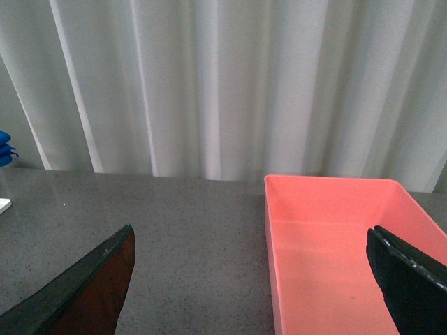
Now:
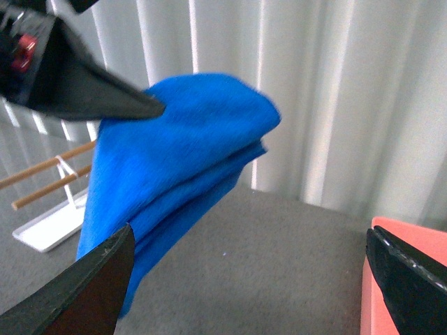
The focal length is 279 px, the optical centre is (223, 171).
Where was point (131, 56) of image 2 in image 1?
out of view
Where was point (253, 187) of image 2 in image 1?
[155, 175]
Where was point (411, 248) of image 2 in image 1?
on the gripper
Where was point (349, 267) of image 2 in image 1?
[253, 226]
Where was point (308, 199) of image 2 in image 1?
[209, 176]
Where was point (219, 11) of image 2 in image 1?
out of view
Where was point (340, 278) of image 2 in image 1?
[247, 237]
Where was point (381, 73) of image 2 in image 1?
[251, 49]
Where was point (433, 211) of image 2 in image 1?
[310, 166]
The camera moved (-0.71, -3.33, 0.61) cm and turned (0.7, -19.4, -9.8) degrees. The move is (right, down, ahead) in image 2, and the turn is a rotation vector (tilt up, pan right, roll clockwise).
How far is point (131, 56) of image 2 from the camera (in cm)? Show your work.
Match in image 1: out of view, so can't triangulate
Estimated depth ≈ 71.2 cm
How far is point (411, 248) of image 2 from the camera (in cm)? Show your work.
Match in image 1: it moves with the camera, so can't triangulate
Estimated depth ≈ 8.4 cm
